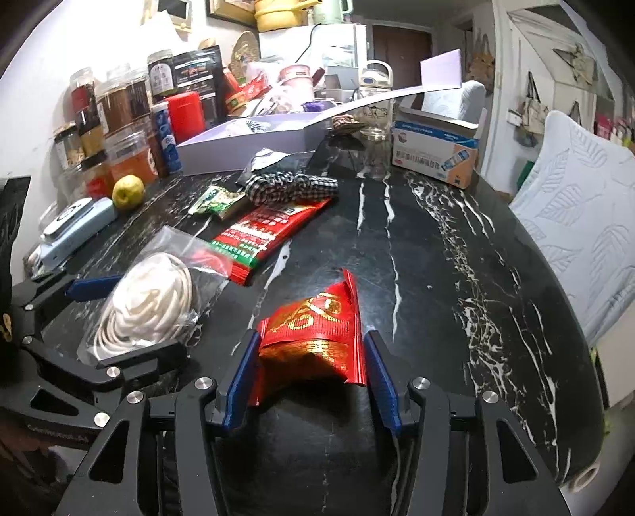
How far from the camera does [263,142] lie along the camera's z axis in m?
0.308

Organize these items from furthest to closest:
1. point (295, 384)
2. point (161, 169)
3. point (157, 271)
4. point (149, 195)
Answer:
point (161, 169), point (149, 195), point (157, 271), point (295, 384)

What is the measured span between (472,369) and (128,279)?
0.224m

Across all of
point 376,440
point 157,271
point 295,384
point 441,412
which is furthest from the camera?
point 157,271

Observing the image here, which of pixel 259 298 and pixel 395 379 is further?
pixel 259 298

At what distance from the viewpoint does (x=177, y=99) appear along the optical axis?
1.071 feet

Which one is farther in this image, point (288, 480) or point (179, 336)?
point (179, 336)

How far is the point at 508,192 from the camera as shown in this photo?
1.595 metres

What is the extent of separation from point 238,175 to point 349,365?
31.7 cm

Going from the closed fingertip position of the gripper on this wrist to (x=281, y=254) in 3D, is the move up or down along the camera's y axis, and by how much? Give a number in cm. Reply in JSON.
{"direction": "up", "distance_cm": 4.9}

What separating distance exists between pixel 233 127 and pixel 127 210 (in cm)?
23.2

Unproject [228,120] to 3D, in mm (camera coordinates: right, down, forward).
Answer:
(-204, -365, 490)

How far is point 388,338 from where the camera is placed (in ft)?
0.425

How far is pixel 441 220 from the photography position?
21.6 cm

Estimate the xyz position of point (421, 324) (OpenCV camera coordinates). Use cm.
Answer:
(6.5, 3.2, 13.4)

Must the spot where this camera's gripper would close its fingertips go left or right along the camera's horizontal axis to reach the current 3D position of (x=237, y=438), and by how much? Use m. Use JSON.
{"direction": "left", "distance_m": 0.037}

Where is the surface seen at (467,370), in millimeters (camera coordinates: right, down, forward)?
(86, 55, 108)

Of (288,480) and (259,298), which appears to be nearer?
(288,480)

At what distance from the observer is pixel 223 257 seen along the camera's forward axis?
162 millimetres

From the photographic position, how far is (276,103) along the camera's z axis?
17.71 inches

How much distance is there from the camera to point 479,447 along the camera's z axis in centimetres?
4.4

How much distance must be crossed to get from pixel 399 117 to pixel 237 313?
1.056 feet

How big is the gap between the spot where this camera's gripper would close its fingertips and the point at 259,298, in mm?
49

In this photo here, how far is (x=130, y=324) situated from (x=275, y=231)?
129 millimetres

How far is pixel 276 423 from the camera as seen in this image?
0.324 feet

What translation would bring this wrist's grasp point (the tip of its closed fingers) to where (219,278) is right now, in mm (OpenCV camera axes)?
(-62, -31, 24)

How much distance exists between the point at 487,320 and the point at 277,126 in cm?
53.3
